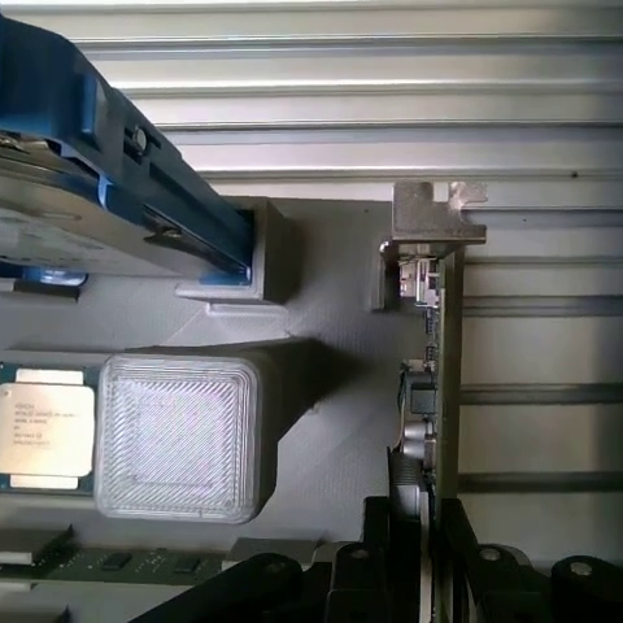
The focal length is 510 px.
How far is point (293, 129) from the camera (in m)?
0.232
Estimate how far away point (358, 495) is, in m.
0.220
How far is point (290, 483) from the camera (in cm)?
22.0
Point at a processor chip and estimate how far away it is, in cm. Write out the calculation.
Position in the image: (43, 422)
Edge pixels: (42, 475), (46, 385)
Span in pixels = sqrt((46 - 42)**2 + (475 - 385)**2) = 90 px
Actual span ~ 3.7 cm
Distance = focal length * actual span / span in pixels = 510 * 3.7 / 90 = 21.0 cm
